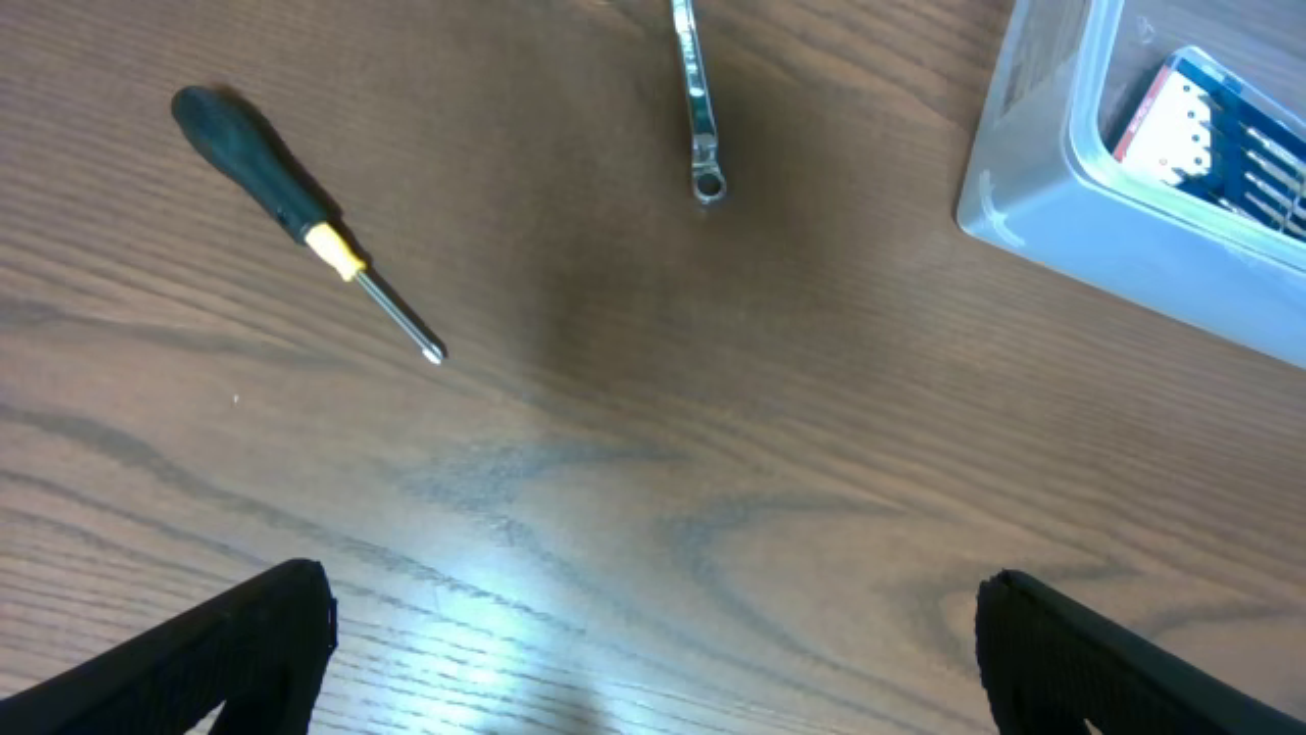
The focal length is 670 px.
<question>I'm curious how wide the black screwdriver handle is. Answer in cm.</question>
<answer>2.1 cm</answer>
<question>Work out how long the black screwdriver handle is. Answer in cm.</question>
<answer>7.6 cm</answer>
